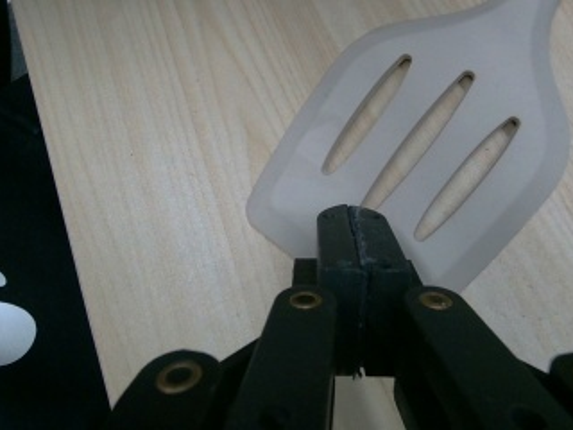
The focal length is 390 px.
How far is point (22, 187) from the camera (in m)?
0.14
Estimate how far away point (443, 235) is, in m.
0.11
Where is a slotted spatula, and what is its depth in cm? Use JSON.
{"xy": [475, 51], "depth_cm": 12.9}
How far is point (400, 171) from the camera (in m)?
0.12
